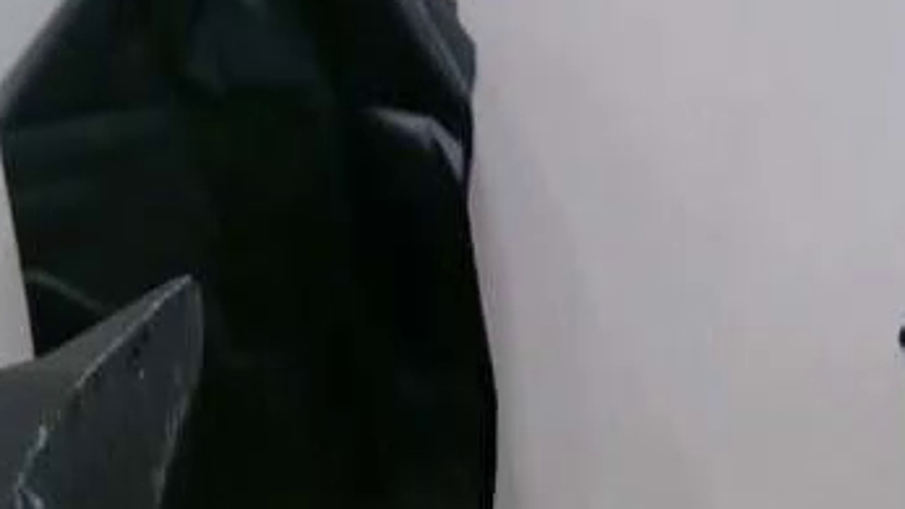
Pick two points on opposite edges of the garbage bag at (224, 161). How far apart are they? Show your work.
Actual size ≈ 25.3 cm
Endpoints: (6, 175), (469, 146)
Size in the image = √((469 − 6)² + (175 − 146)²) = 464 px
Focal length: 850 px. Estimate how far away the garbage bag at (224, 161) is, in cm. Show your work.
Depth = focal length × actual size ÷ size in the image = 850 × 25.3 ÷ 464 = 46.3 cm
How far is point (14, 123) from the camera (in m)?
0.452
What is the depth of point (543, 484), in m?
0.552
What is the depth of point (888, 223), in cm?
50.2
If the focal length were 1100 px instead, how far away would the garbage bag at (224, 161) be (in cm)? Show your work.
Depth = focal length × actual size ÷ size in the image = 1100 × 25.3 ÷ 464 = 60.0 cm
